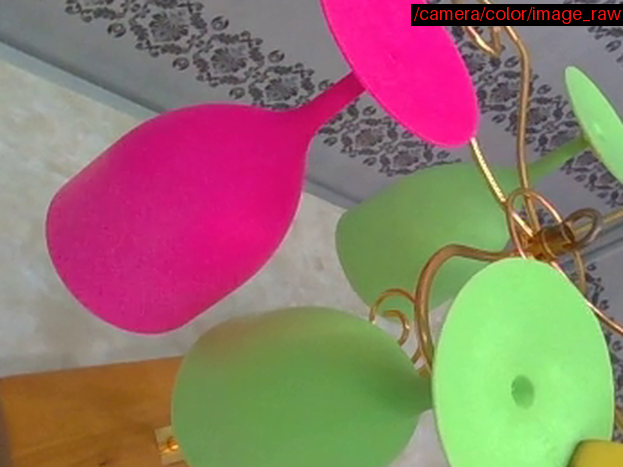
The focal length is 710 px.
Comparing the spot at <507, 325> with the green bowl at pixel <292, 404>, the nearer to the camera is the spot at <507, 325>.
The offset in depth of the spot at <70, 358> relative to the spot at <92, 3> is -8.5 cm.
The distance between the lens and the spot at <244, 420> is 26.3 cm.
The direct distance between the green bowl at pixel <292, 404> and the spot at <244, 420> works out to 2.2 cm.
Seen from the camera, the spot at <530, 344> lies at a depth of 19.8 cm.
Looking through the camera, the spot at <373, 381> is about 24.8 cm away.
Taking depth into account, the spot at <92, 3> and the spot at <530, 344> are 48.6 cm apart.
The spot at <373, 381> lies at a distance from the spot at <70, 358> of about 30.2 cm.
